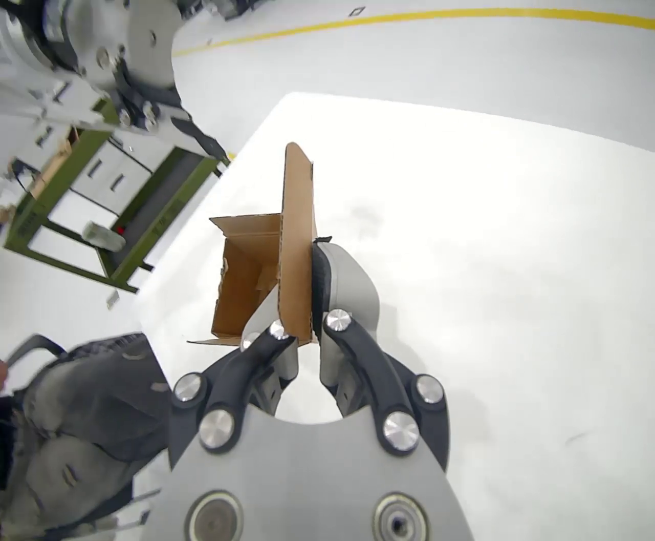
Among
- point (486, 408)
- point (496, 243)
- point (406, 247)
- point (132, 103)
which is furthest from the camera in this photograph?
point (406, 247)

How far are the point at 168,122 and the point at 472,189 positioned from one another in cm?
31.7

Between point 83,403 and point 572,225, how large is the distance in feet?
2.634

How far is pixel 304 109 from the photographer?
0.495 metres

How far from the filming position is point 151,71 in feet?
0.526

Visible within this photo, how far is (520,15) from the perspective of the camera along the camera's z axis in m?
1.138

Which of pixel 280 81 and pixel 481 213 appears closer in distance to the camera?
pixel 481 213

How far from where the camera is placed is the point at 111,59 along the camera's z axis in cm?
14.4

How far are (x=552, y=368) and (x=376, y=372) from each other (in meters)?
0.240

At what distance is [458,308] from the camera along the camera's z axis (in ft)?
0.831

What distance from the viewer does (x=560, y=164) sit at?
0.252 m

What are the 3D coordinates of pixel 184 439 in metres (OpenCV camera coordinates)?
(-0.034, 0.046, 0.061)

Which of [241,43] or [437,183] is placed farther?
[241,43]

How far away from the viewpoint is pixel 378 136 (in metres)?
0.386

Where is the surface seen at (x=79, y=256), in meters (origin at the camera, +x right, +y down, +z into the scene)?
(-2.208, -0.049, 2.183)

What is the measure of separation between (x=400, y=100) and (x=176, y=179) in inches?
46.43

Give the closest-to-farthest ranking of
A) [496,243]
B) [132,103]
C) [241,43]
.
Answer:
1. [132,103]
2. [496,243]
3. [241,43]

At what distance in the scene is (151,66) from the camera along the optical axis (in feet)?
0.522

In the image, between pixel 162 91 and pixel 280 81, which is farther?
pixel 280 81

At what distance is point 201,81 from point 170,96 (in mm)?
3272

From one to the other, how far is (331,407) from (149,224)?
0.998 m

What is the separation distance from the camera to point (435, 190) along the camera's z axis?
31.1 cm

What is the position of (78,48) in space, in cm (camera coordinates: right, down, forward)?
(-15.4, -13.9, 14.0)
